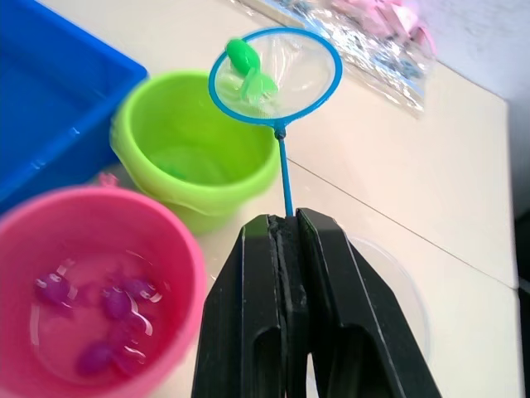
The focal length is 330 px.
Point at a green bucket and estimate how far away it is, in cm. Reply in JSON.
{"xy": [199, 161], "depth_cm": 29.3}
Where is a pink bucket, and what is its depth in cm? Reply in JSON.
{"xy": [94, 224], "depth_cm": 19.6}
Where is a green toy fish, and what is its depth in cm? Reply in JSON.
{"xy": [258, 84], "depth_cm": 17.8}
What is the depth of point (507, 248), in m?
0.397
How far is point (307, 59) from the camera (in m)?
0.186
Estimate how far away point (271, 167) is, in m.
0.218
